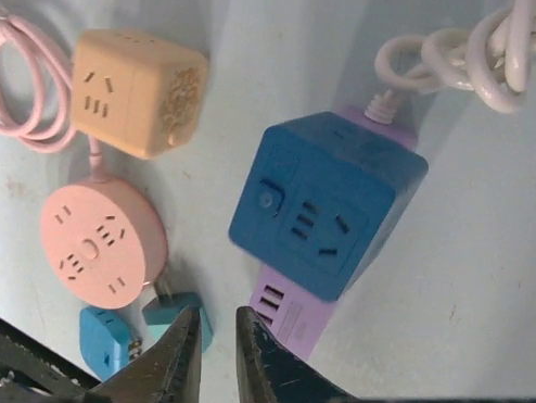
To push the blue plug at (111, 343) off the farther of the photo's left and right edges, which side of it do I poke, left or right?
left
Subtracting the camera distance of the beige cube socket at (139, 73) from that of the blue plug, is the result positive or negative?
positive
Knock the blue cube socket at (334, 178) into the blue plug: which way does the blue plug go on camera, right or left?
left
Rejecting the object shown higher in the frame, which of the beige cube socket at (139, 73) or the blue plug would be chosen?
the blue plug
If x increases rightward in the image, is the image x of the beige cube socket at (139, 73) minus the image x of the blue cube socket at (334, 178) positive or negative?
negative
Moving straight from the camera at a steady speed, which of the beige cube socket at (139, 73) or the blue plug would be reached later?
the blue plug
